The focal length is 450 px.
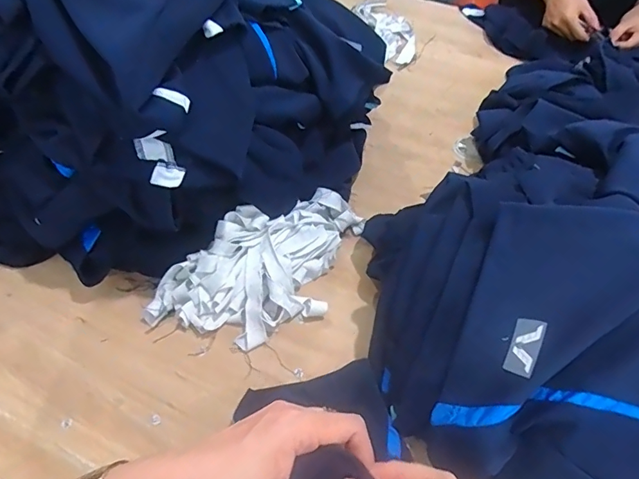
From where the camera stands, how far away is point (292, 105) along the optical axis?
0.57m

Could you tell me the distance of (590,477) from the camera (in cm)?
38.1

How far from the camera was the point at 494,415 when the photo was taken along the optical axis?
388 millimetres

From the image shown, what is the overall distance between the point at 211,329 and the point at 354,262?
209mm

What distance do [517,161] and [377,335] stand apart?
0.936 feet

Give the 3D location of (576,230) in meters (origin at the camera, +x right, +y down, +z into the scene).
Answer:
(0.240, -0.008, 0.419)

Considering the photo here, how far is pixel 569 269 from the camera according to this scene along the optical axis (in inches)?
16.36

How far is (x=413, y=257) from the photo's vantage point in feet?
1.55

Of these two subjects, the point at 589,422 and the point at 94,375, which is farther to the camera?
the point at 94,375

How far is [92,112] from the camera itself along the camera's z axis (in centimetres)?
45.5

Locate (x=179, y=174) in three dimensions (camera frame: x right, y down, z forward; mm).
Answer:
(-148, -68, 472)

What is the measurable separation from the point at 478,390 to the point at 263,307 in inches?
10.38

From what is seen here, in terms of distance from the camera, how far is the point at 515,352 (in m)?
0.41

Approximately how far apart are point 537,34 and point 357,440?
0.93 meters

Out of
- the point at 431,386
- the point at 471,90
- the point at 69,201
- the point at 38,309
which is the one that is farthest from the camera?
the point at 471,90

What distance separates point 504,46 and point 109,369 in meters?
0.93

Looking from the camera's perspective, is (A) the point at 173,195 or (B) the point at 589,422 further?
(A) the point at 173,195

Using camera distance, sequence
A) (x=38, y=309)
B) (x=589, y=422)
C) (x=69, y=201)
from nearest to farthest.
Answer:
(x=589, y=422)
(x=69, y=201)
(x=38, y=309)

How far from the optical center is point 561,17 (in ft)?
2.78

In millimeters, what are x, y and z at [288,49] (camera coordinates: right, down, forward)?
(-39, -244, 572)

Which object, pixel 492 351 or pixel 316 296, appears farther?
pixel 316 296

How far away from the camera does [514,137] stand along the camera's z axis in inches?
25.13

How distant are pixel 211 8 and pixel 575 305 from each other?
0.47 metres
